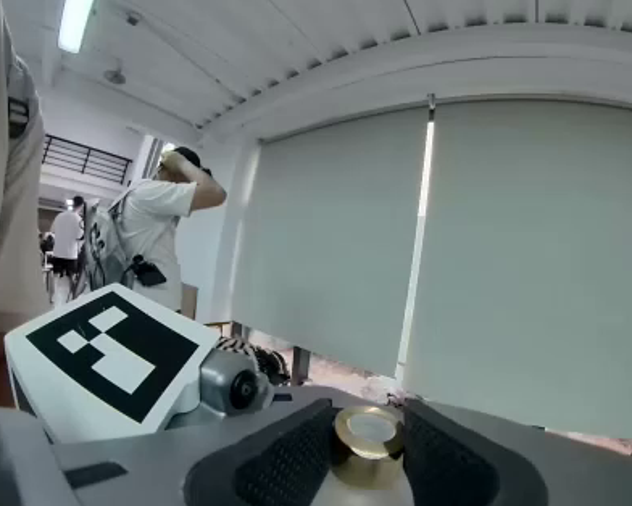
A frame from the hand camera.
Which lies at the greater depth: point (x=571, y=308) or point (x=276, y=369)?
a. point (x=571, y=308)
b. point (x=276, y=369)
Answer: b
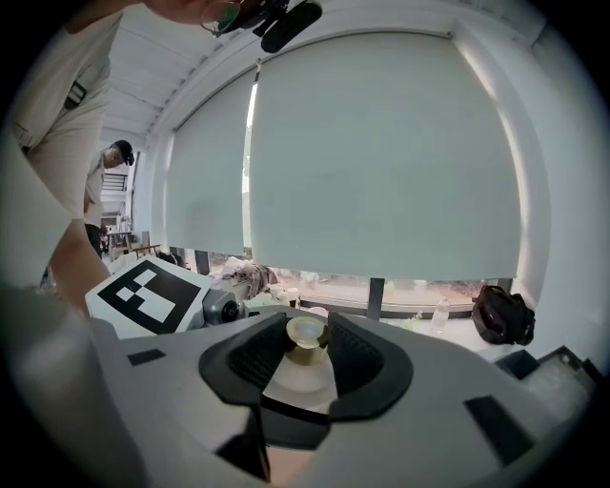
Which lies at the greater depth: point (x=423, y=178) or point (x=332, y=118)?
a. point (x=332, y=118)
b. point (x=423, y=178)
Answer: a
